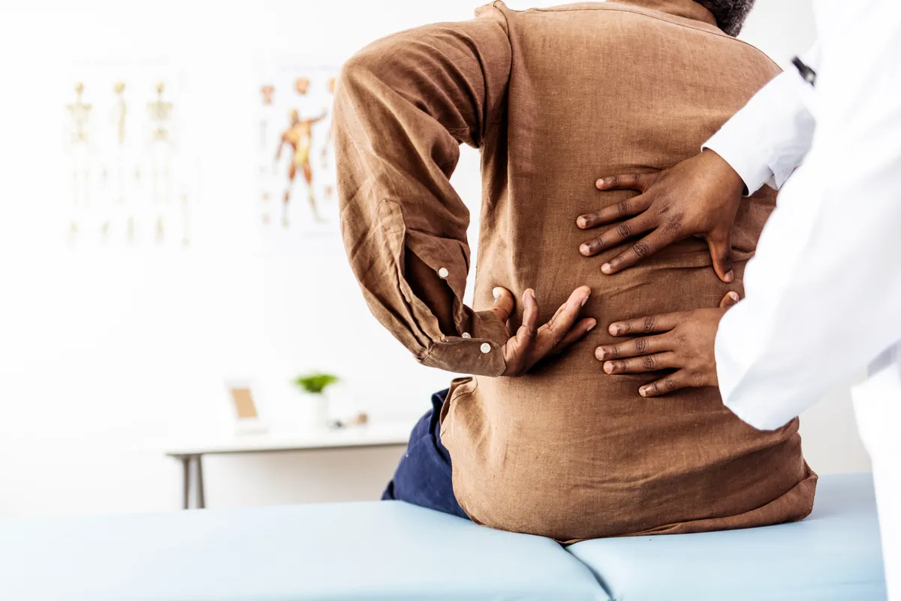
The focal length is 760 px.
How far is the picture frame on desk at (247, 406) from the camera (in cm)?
276.6
